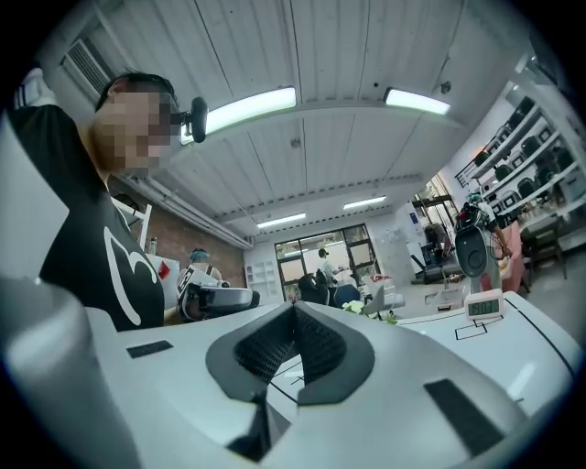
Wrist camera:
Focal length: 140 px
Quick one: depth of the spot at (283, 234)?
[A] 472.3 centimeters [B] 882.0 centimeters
A
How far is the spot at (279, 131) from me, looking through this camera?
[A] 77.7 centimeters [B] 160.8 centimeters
B
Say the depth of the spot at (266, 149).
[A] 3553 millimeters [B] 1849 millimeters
B
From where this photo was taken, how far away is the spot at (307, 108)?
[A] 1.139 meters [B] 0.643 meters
A
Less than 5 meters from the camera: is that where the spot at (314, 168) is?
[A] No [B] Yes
B
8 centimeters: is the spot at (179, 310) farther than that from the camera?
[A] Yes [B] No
A
